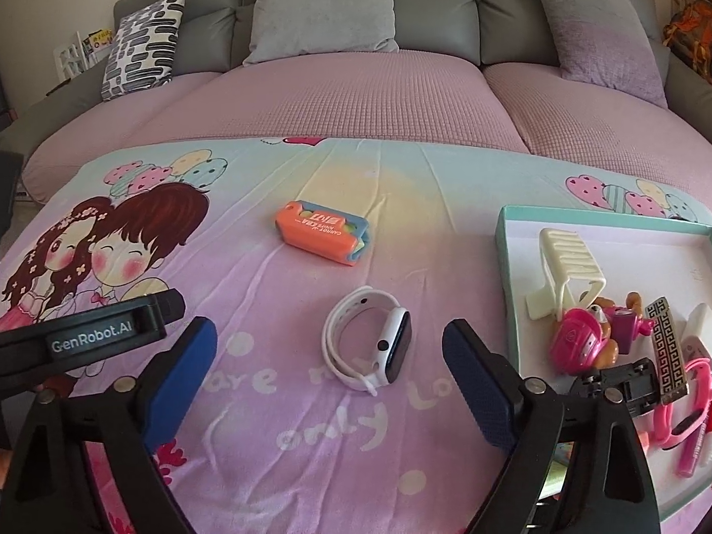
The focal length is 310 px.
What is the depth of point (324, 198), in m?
0.271
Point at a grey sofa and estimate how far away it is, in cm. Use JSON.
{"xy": [432, 2], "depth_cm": 65.1}
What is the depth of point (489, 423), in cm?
6.6
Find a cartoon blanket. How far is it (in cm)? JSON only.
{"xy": [270, 407], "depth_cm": 15.4}
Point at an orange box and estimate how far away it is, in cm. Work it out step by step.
Pixel: (321, 238)
Edge pixels: (275, 219), (367, 245)
Size in pixels = √((367 - 275)² + (245 - 219)²) = 96 px
Physical size ≈ 7.2 cm
Depth = focal length · physical size / size in pixels = 310 · 7.2 / 96 = 23.2 cm
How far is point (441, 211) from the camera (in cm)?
24.1
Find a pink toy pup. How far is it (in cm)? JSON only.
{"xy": [584, 337], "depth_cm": 11.2}
